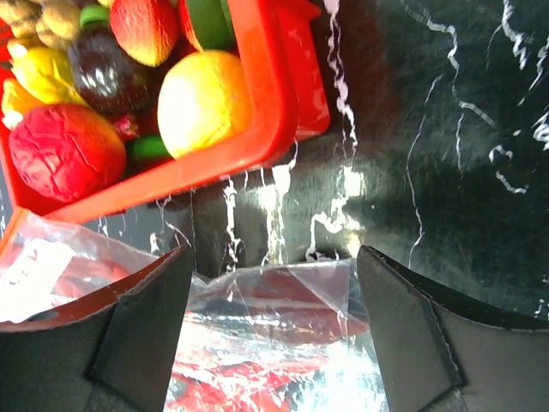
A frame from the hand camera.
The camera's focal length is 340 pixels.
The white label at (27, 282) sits 16 centimetres from the gripper's fingertips.
